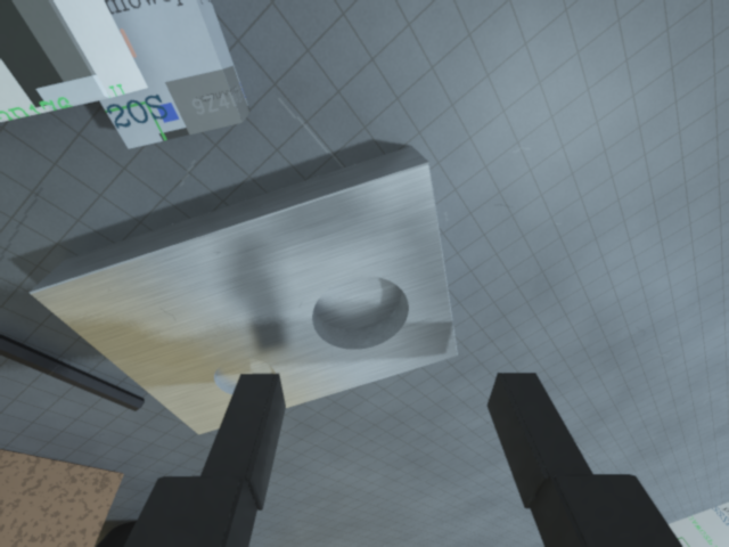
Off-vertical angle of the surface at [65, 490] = 0°
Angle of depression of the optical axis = 54°
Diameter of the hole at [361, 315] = 3.9cm
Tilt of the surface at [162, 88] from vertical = 90°
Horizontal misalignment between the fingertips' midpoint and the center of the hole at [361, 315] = 2.2cm
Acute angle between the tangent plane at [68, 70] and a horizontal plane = 11°
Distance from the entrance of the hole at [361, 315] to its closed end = 1.2cm
